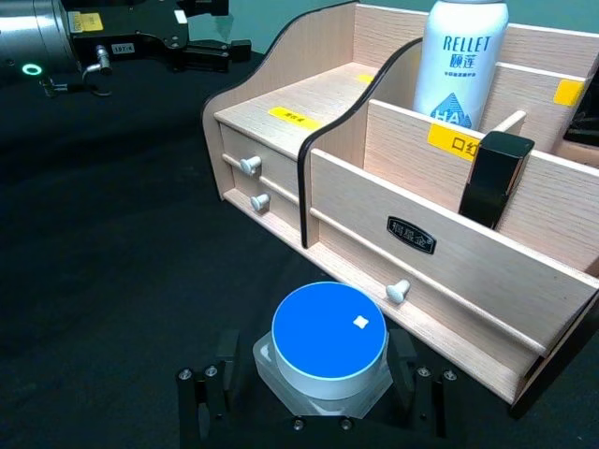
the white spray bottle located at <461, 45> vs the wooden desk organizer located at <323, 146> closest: white spray bottle
